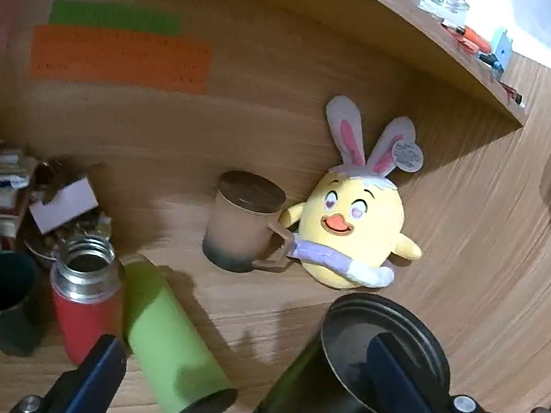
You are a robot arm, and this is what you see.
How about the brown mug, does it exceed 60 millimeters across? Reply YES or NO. YES
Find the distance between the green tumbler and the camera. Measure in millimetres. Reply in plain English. The green tumbler lies at roughly 226 millimeters from the camera.
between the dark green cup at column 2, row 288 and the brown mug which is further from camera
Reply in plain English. Depth comparison of the dark green cup at column 2, row 288 and the brown mug: the farther is the brown mug.
